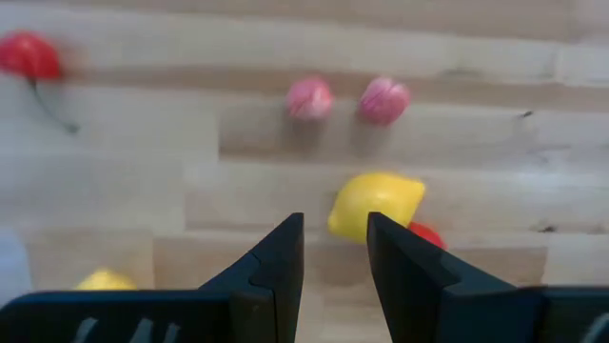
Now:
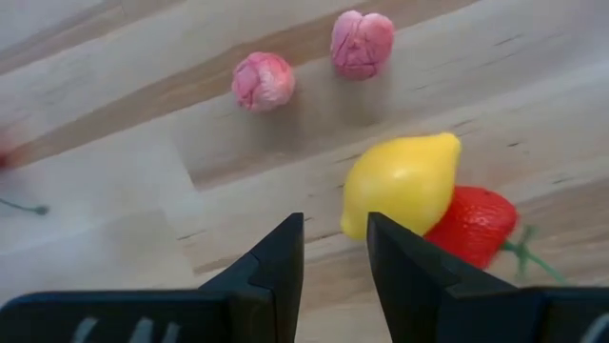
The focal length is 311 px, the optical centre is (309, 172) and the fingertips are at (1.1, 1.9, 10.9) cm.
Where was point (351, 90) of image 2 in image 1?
[363, 129]
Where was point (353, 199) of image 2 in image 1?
[343, 206]
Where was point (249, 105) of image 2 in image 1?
[295, 112]
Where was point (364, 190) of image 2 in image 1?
[352, 202]
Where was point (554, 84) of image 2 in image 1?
[490, 174]
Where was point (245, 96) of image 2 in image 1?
[296, 105]
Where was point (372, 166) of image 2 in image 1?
[362, 187]
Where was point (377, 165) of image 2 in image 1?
[366, 187]
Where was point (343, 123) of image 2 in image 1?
[348, 150]
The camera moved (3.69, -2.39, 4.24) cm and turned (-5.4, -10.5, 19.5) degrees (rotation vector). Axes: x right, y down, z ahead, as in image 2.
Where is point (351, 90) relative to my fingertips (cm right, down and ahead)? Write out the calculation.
Match in image 1: (363, 129)
Lens distortion: small
Without the rotation = (363, 129) rotated by (5.4, 10.5, -19.5) degrees = (401, 70)
Shift in x = 401 - 351 = 50 px
Pixels from centre = 401 - 309 = 92 px
Depth = (focal length * move right - pixels from centre * move ahead) / shift = (311 * 3.69 - 92 * 4.24) / 50 = (1147.59 - 390.08) / 50 = 757.51 / 50 = 15.2 cm
Right of the camera = (x - centre x) * depth / focal length = (351 - 309) * 15.2 / 311 = 2.1 cm
Down from the camera = (y - centre y) * depth / focal length = (90 - 172) * 15.2 / 311 = -4.0 cm
From the fingertips = (right, down, depth) - fingertips = (2.1, -4.0, 15.2) - (1.1, 1.9, 10.9) = (1.0, -5.9, 4.3) cm
Between the fingers? no
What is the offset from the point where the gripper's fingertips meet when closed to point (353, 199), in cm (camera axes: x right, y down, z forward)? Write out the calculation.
Match in image 1: (343, 206)
Lens distortion: small
Without the rotation = (343, 206) rotated by (5.4, 10.5, -19.5) degrees = (406, 154)
Shift in x = 406 - 353 = 53 px
Pixels from centre = 406 - 309 = 97 px
Depth = (focal length * move right - pixels from centre * move ahead) / shift = (311 * 3.69 - 97 * 4.24) / 53 = (1147.59 - 411.28) / 53 = 736.31 / 53 = 13.9 cm
Right of the camera = (x - centre x) * depth / focal length = (353 - 309) * 13.9 / 311 = 2.0 cm
Down from the camera = (y - centre y) * depth / focal length = (199 - 172) * 13.9 / 311 = 1.2 cm
From the fingertips = (right, down, depth) - fingertips = (2.0, 1.2, 13.9) - (1.1, 1.9, 10.9) = (0.9, -0.7, 3.0) cm
Between the fingers? no
